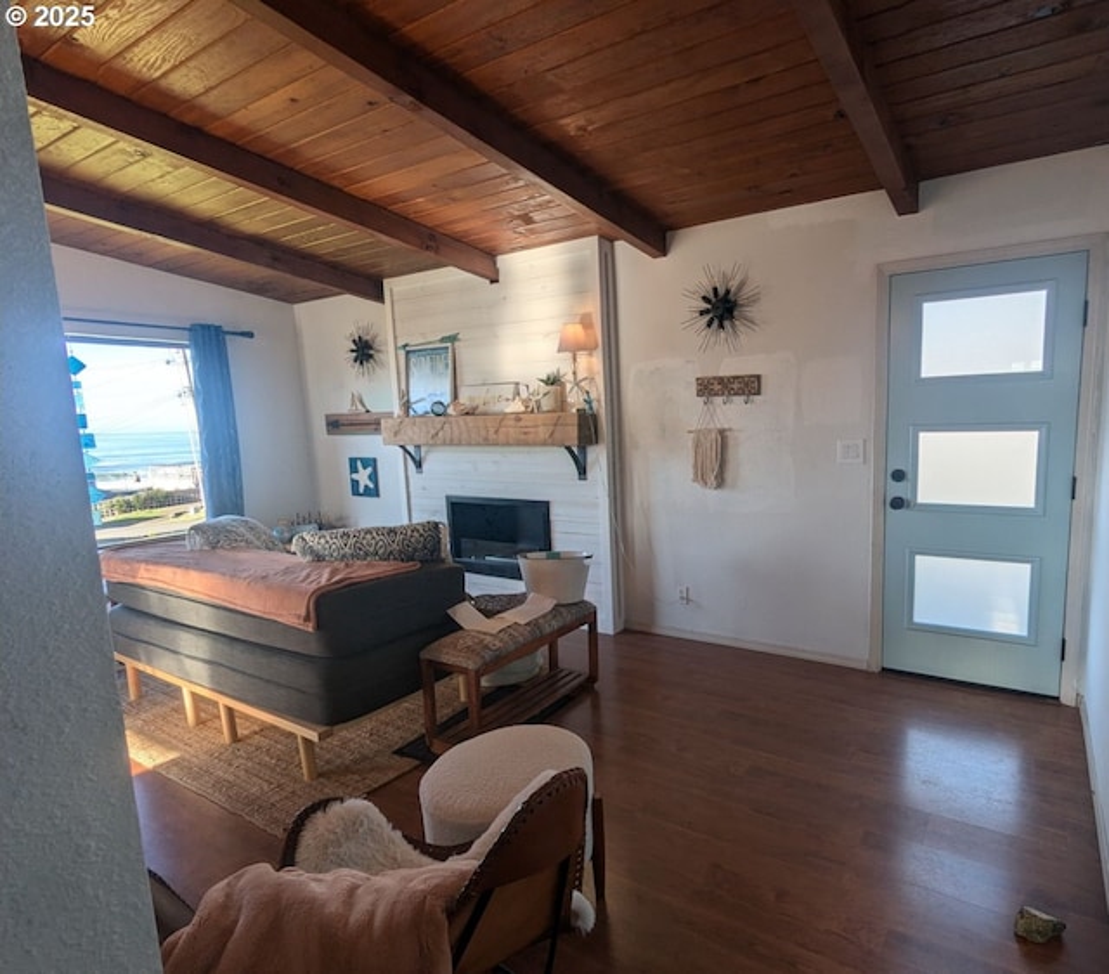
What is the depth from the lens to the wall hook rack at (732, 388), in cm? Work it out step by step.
Opposite edges: (695, 390), (761, 387)
Physical size parallel to the image plane ≈ 37.7 cm
Size in pixels = sqrt((761 - 695)^2 + (390 - 387)^2) = 66 px
Focal length ≈ 630 px
Depth = focal length * physical size / size in pixels = 630 * 37.7 / 66 = 359.9 cm
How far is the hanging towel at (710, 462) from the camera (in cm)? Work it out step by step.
Opposite edges: (708, 427), (708, 489)
Physical size parallel to the image plane ≈ 36.3 cm
Size in pixels = 489 - 427 = 62 px
Depth = focal length * physical size / size in pixels = 630 * 36.3 / 62 = 368.9 cm
